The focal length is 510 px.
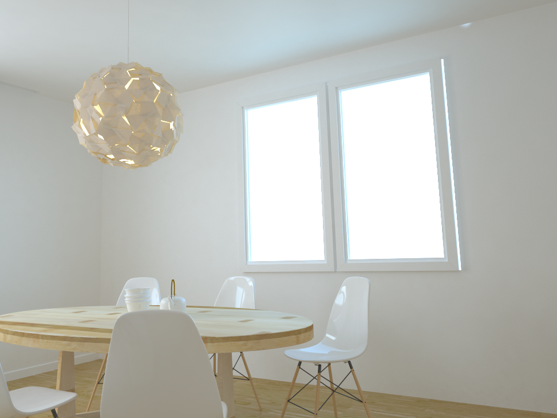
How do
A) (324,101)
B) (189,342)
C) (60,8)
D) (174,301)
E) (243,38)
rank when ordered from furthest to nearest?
(324,101) > (243,38) > (60,8) > (174,301) > (189,342)

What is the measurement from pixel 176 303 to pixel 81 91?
4.27ft

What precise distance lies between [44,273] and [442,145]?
388 cm

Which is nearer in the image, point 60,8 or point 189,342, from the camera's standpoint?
point 189,342

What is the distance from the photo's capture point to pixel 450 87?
3734mm

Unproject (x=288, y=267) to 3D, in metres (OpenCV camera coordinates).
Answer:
(0.09, 0.49, 4.31)

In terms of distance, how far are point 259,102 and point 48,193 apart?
7.67 ft

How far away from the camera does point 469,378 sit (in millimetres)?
3590

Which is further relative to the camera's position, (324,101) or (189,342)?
(324,101)

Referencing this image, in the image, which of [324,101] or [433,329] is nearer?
[433,329]

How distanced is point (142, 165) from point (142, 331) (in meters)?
1.49

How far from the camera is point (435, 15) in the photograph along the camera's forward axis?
3533 millimetres

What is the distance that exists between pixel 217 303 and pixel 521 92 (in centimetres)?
265

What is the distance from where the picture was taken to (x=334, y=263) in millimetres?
4113

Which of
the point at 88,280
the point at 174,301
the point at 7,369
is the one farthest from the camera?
the point at 88,280

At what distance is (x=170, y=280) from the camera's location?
199 inches

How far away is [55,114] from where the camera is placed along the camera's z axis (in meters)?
5.18

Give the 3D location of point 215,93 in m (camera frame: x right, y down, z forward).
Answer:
(-0.62, -1.13, 4.88)

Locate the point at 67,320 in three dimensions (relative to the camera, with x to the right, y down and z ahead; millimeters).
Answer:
(-1204, 632, 2932)

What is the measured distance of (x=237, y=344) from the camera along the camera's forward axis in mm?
2214

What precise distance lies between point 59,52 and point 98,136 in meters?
1.64

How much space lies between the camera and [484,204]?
3582 millimetres

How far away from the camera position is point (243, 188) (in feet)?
15.1
